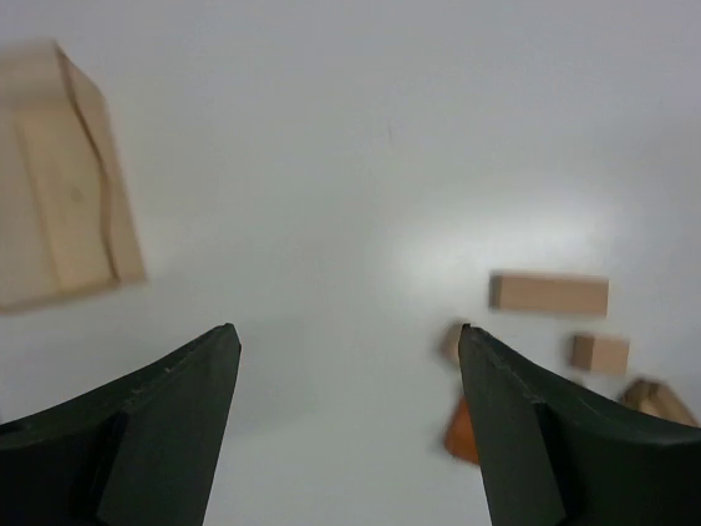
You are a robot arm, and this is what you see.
| the spot at pixel 172,372 camera range (mm) | 103 |
| the spot at pixel 574,451 or the spot at pixel 602,90 in front | spot at pixel 574,451 |
| farther item, the spot at pixel 523,445 vs the tan bar near 548,292 | tan bar near 548,292 |
| camera range to the spot at pixel 579,421 (mm) | 72 |
| the small cube near 600,352 camera depth (mm) | 355 |
| real distance the spot at pixel 670,348 to the small cube near 600,352 (mm) | 83 |
| straight-line distance the spot at pixel 523,445 to the tan bar near 548,292 (mm) | 310 |
